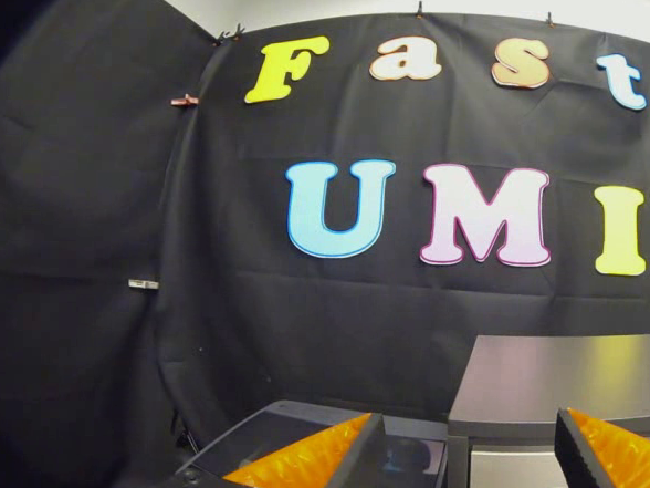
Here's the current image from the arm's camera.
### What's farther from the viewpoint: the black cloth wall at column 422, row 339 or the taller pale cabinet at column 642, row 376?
black cloth wall

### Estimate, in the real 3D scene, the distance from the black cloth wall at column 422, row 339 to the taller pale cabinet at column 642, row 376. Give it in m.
0.710

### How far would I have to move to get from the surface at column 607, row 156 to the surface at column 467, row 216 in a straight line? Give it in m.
0.497

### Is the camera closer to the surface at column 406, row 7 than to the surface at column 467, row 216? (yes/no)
no

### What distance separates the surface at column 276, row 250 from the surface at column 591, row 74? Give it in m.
1.199

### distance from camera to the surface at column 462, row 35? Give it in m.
1.002

